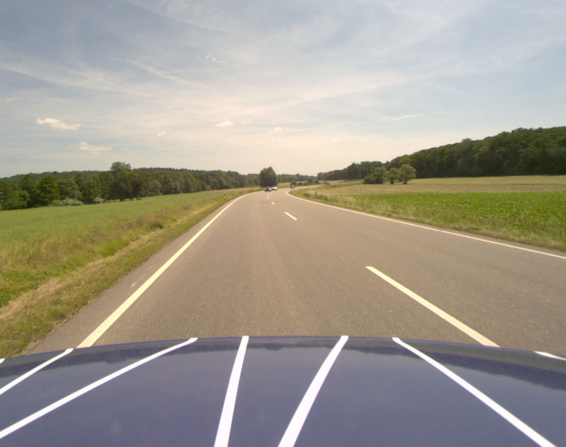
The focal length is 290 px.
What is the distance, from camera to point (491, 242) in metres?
8.85

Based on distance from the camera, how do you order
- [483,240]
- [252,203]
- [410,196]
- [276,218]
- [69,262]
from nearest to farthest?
[69,262], [483,240], [276,218], [252,203], [410,196]

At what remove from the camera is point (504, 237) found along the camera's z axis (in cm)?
991

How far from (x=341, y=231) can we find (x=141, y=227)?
9.45 m

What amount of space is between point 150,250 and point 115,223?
906cm

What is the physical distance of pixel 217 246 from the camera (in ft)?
27.3

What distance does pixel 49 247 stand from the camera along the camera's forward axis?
934 centimetres

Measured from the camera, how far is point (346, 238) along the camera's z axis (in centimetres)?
951

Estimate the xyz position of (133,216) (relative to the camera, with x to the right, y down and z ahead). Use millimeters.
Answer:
(-10712, -456, 19736)

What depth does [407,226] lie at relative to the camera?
39.6ft

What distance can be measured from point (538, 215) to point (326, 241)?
1972cm

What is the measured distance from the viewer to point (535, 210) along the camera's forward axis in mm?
24219

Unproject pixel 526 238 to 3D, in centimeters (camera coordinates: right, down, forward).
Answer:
(740, 39, 1026)

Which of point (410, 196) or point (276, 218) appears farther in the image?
point (410, 196)

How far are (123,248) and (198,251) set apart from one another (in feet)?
10.6

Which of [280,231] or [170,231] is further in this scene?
[170,231]

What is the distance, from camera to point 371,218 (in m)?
15.0

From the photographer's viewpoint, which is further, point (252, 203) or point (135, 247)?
point (252, 203)

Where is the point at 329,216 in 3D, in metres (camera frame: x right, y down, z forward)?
(2.32, -0.42, 16.07)

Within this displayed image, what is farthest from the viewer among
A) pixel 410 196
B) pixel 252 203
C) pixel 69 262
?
pixel 410 196

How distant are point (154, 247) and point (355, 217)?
10.6 meters

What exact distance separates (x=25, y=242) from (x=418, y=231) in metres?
14.7

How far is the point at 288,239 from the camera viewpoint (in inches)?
374
